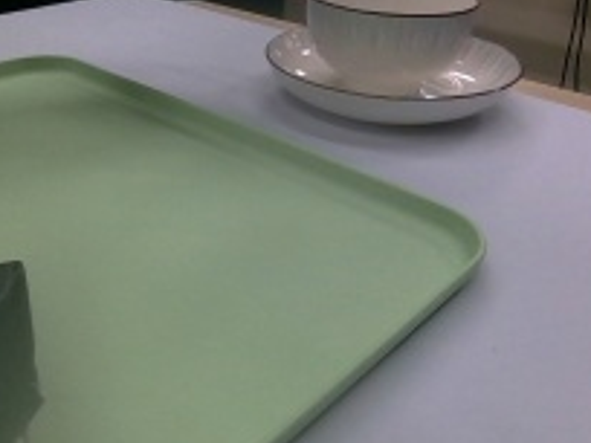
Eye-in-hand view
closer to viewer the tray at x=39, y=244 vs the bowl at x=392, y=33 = The tray.
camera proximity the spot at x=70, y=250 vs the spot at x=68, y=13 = The spot at x=70, y=250.
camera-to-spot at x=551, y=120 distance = 44 cm.
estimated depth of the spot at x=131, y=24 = 61 cm.
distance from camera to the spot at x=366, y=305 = 25 cm.
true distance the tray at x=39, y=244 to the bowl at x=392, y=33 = 24 cm.
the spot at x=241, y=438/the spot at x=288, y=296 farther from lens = The spot at x=288, y=296.
